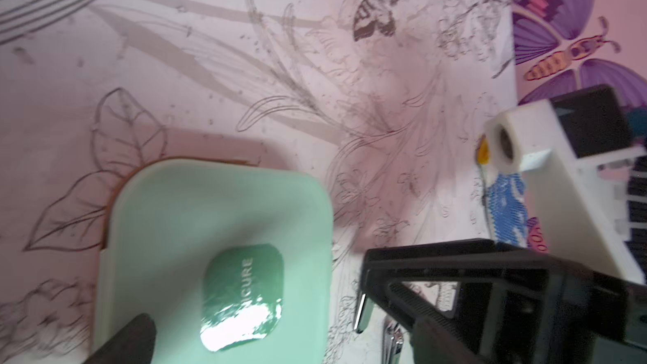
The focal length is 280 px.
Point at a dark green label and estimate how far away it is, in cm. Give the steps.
Position in the image: (242, 296)
Edges: (240, 344), (245, 246)
Apparent size = sqrt((245 - 240)^2 + (344 - 246)^2) = 98 px
Real size ≈ 4.1 cm
Depth = focal length * real size / apparent size = 280 * 4.1 / 98 = 11.7 cm
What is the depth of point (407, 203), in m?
0.251
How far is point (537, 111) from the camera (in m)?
0.139
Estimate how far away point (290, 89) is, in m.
0.169
